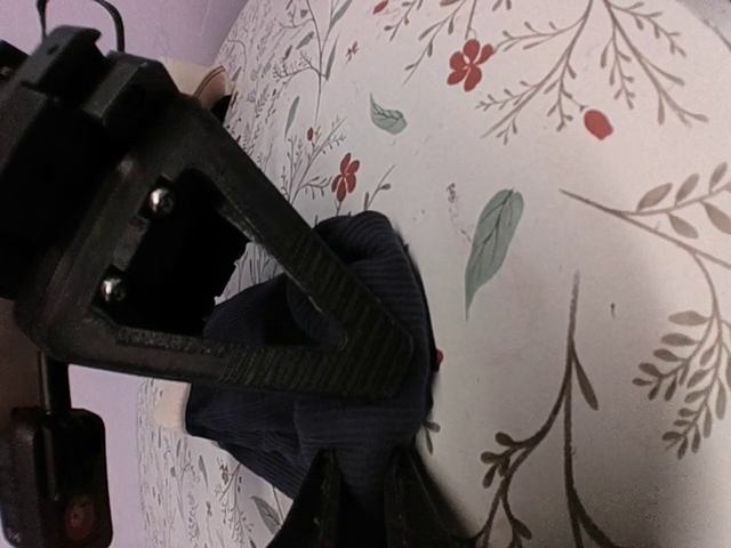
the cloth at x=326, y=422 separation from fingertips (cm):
2
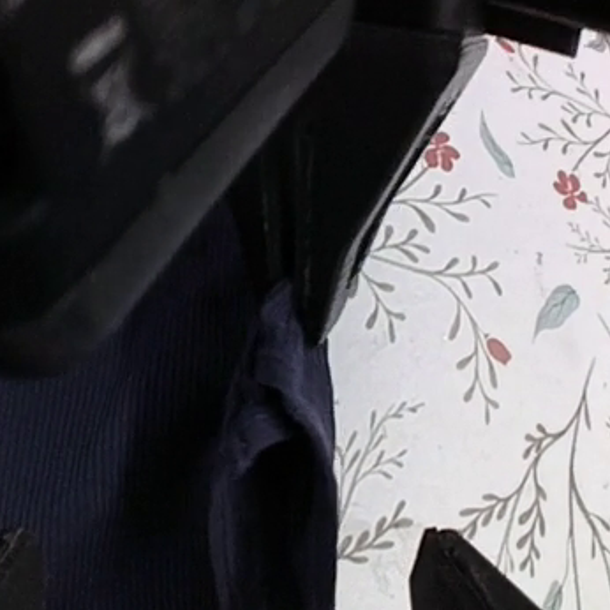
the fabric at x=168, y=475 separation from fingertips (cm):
6
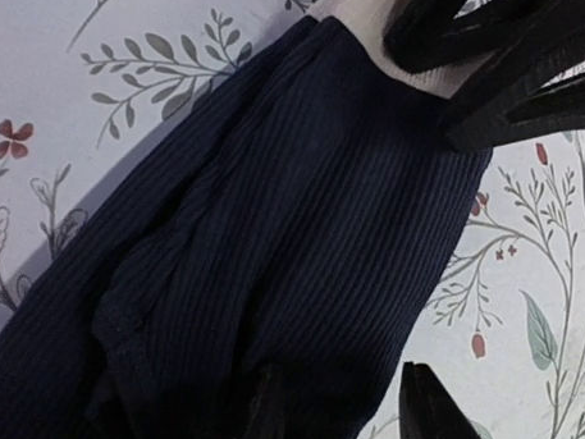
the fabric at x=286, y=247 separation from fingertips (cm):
3
